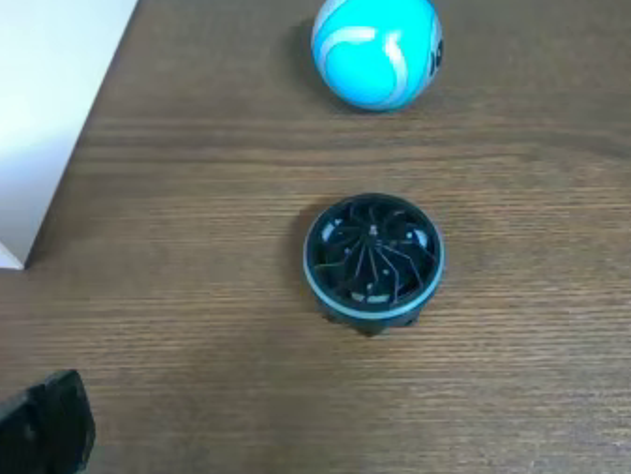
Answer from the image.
**How far is the blue ball from me, looking through this camera? Tell me briefly.**
The blue ball sits about 25.6 cm away.

**Which one, up or down in the camera frame, makes the tool point straight at the blue ball? Tell me briefly.**
Up in the wrist-cam view.

